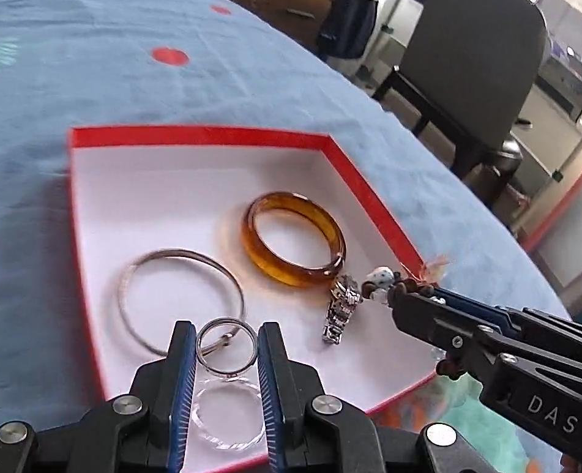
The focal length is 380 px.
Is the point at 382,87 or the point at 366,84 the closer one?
the point at 382,87

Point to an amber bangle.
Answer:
(294, 242)

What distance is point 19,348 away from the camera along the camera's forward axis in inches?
5.22

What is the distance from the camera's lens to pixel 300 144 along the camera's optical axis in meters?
0.295

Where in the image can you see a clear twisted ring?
(223, 416)

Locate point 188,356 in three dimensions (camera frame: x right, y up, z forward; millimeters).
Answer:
(-27, -32, 95)

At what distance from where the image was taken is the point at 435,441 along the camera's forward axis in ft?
0.219

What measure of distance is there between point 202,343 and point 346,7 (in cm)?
163.6

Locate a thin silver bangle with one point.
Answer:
(181, 303)

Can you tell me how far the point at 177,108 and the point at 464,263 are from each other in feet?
0.958

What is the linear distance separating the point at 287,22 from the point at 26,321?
1789mm

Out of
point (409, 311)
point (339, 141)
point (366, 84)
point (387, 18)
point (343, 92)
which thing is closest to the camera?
point (409, 311)

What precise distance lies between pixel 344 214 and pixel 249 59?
0.274m

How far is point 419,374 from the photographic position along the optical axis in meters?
0.225

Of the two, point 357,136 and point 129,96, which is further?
point 357,136

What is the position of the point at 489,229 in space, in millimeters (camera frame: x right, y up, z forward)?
(233, 8, 397)

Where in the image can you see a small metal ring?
(226, 339)

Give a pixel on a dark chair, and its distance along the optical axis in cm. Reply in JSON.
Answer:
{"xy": [475, 63], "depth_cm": 85.6}

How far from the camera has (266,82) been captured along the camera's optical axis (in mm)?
405

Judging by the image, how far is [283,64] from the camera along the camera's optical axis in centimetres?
47.6

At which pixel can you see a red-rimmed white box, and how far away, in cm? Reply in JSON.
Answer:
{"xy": [193, 136], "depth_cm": 24.5}

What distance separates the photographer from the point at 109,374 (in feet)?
0.499

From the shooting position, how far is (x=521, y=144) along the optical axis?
131.6cm
